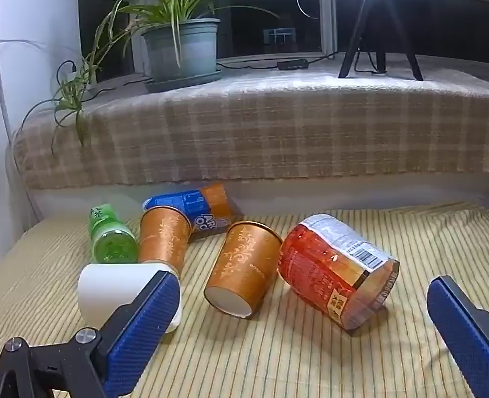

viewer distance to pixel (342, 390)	0.206 m
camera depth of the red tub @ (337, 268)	0.244 m
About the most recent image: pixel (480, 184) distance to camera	0.384 m
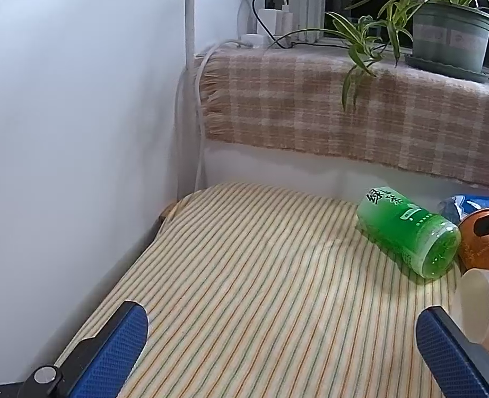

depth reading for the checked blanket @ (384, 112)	0.391 m
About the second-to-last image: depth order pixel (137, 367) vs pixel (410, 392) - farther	pixel (410, 392)
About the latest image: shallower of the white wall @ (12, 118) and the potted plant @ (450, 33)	the white wall
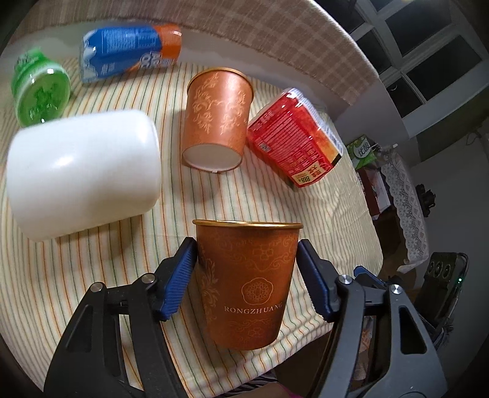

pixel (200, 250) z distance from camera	0.108 m
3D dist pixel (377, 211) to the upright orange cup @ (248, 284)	0.705 m
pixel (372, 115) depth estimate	0.506 m
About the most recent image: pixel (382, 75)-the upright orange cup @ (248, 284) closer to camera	the upright orange cup @ (248, 284)
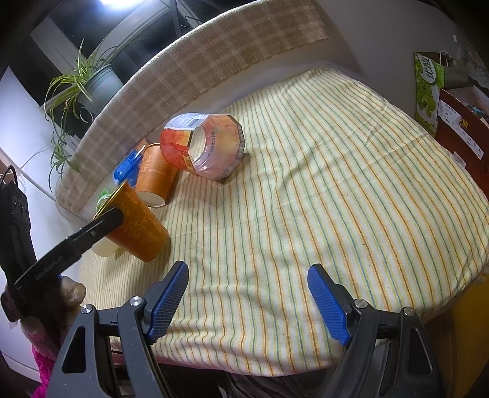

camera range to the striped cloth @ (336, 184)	0.153 m
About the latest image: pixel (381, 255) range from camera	0.105 m
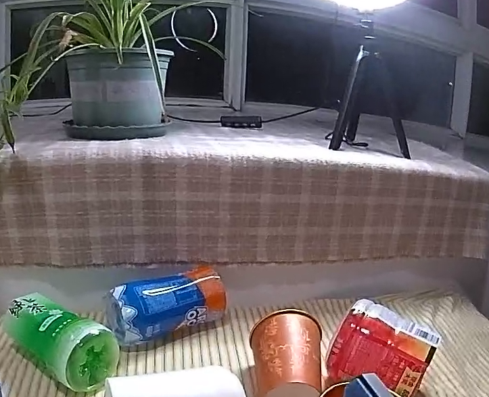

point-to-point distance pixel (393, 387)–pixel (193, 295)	0.229 m
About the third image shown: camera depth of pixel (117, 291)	0.070 m
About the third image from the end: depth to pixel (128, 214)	0.105 m
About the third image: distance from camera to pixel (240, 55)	0.253 m
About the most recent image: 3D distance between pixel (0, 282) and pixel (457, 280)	0.694 m
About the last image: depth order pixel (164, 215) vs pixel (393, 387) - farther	pixel (164, 215)
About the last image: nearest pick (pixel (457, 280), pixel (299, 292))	pixel (299, 292)
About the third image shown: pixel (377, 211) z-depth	0.586 m
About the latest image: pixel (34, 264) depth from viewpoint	0.438 m
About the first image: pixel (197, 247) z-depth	0.421 m
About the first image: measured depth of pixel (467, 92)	0.319 m
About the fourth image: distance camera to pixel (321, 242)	0.135 m
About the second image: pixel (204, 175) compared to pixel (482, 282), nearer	pixel (482, 282)
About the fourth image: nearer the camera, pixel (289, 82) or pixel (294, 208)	pixel (294, 208)
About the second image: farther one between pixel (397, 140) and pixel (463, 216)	pixel (397, 140)
